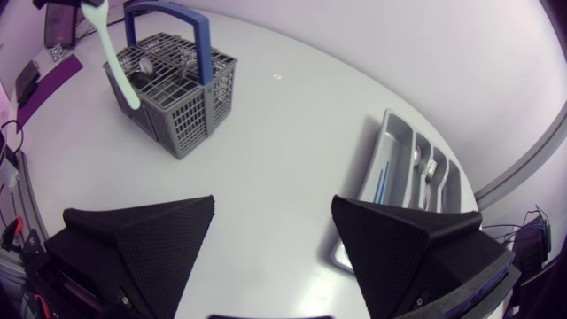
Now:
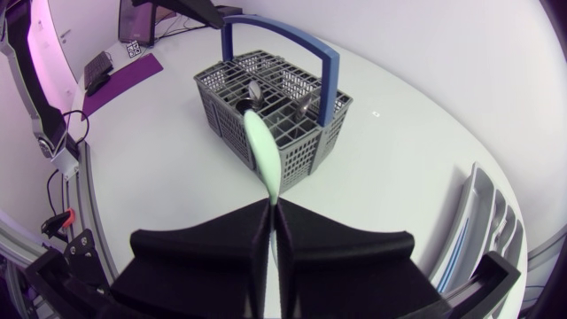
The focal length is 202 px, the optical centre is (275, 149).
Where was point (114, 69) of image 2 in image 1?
[41, 76]
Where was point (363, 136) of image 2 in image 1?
[262, 98]
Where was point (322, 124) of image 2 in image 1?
[202, 83]
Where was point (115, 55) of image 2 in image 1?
[41, 62]
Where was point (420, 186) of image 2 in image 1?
[326, 136]
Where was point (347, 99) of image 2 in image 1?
[231, 60]
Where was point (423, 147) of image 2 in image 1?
[329, 101]
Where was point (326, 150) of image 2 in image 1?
[222, 111]
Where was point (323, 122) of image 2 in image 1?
[203, 81]
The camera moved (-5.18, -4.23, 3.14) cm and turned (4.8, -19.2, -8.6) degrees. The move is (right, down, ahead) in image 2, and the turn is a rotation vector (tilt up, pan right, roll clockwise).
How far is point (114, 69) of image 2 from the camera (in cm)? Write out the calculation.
Match in image 1: (41, 76)
Lens distortion: too large to triangulate
Estimated depth ≈ 62.6 cm
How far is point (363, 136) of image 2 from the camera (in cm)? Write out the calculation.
Match in image 1: (262, 98)
Lens distortion: too large to triangulate
Estimated depth ≈ 38.7 cm
